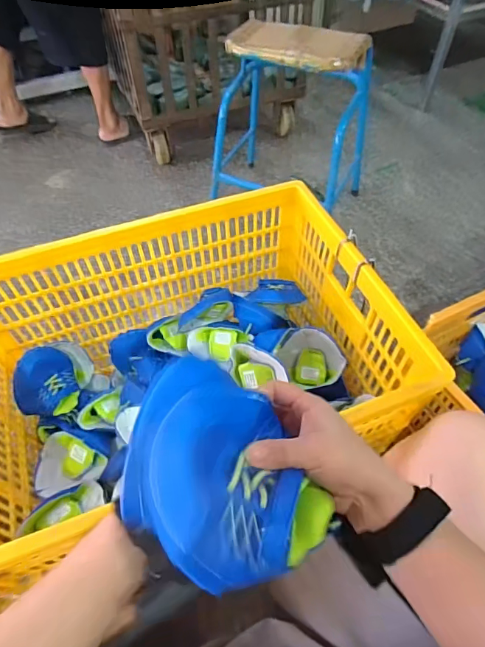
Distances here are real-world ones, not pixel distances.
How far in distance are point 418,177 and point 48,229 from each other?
128.6 cm

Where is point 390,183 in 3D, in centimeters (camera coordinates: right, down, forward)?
(52.7, -50.1, 146.6)

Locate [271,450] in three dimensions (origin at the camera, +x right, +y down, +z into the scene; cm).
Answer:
(2.1, 9.0, 29.2)

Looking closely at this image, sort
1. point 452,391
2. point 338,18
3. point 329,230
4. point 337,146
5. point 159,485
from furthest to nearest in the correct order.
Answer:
point 338,18 → point 337,146 → point 329,230 → point 452,391 → point 159,485

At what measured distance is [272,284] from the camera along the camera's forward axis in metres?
0.908

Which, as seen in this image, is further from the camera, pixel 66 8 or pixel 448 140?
pixel 448 140

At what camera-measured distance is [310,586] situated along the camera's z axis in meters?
0.508

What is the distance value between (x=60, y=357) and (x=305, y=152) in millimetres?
1320

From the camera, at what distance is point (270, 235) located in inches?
33.87

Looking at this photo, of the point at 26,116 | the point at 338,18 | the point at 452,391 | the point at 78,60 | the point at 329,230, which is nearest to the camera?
the point at 452,391

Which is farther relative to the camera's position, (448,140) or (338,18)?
(338,18)

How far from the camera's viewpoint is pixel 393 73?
2.184 m

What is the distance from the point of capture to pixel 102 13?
53.16 inches

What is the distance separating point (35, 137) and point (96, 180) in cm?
38.2

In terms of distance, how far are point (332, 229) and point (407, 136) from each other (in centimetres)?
121.1

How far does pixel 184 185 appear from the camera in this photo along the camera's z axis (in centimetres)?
146.6

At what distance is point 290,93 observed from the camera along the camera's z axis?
1.489 metres

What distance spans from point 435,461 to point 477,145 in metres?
1.569

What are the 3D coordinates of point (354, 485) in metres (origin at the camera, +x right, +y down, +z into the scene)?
(0.080, 0.115, 0.292)

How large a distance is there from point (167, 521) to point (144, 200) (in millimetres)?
1320

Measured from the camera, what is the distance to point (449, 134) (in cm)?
164.6

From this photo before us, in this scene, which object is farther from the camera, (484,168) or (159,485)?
(484,168)

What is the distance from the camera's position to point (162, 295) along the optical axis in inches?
34.45
